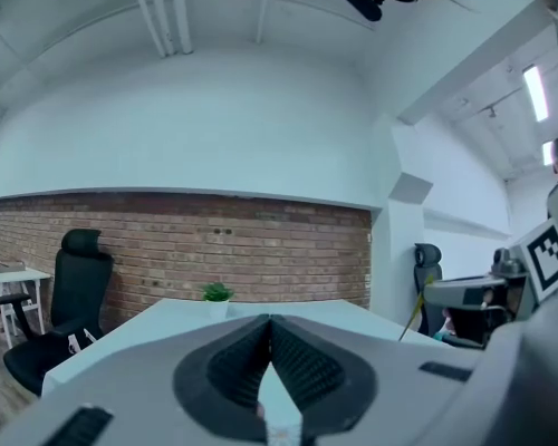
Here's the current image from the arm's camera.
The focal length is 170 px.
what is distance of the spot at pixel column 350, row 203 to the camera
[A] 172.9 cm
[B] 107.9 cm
B
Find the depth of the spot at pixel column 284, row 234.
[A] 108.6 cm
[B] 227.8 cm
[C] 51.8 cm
A
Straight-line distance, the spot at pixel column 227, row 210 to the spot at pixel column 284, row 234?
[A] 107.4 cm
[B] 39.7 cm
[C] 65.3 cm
B
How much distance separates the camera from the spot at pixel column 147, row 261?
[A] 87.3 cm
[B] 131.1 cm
A
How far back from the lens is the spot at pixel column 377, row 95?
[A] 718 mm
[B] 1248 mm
B
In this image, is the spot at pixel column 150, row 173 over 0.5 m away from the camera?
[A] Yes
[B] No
A
